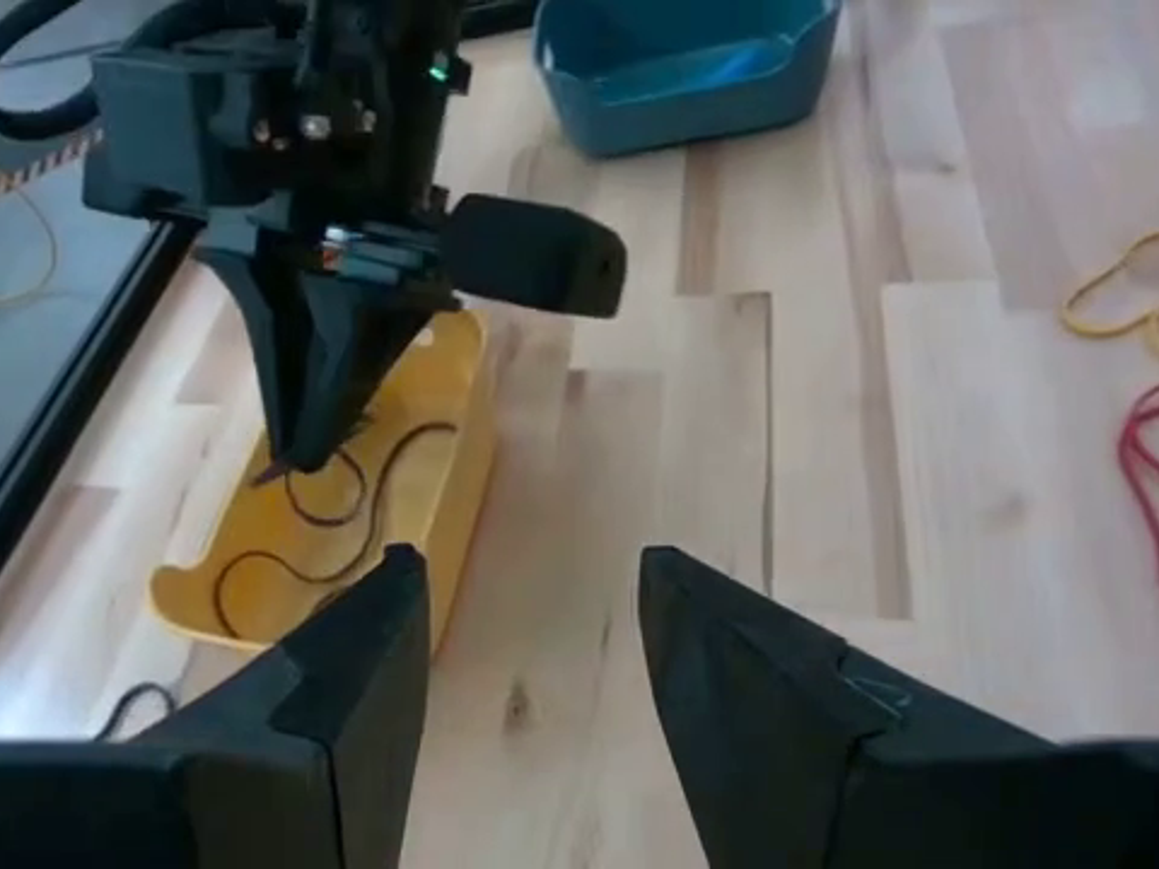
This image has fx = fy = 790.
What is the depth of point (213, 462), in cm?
38.9
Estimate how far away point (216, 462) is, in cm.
38.9
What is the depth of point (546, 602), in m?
0.293
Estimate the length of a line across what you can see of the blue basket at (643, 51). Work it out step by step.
True size ≈ 14.1 cm
Edges: (544, 78), (824, 78)
Apparent size = 824 - 544 = 280 px
